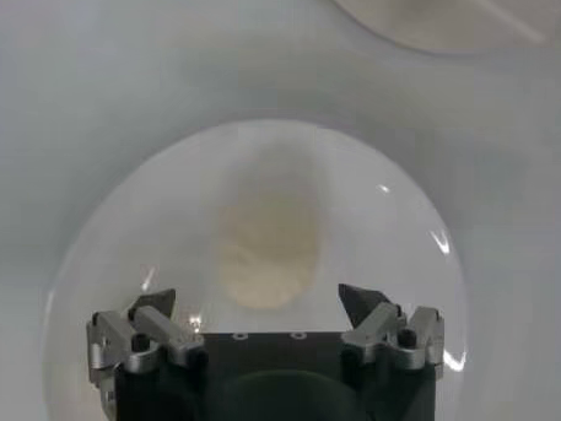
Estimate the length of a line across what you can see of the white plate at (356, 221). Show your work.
Real size: about 28.9 cm
Edge pixels: (61, 270), (460, 270)
Apparent size = 460 - 61 = 399 px
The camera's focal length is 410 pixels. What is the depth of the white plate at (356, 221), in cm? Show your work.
Distance = focal length * real size / apparent size = 410 * 28.9 / 399 = 29.7 cm
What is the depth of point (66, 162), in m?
0.27
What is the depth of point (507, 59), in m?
0.35
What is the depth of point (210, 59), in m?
0.29
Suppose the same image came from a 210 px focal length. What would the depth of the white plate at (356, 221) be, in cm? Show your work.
Distance = focal length * real size / apparent size = 210 * 28.9 / 399 = 15.2 cm
